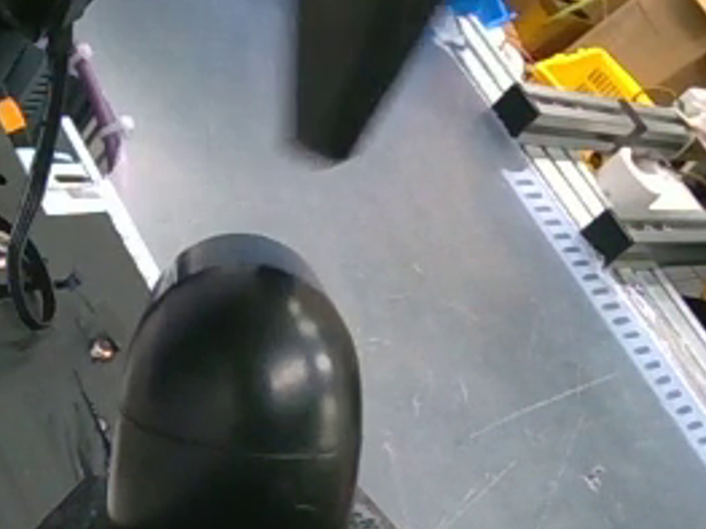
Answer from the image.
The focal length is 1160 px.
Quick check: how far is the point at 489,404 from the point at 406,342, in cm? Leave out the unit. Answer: 5.3
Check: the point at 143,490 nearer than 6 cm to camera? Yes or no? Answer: no
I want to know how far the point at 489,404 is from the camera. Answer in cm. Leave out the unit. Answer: 57.9
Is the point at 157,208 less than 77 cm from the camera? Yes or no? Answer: yes
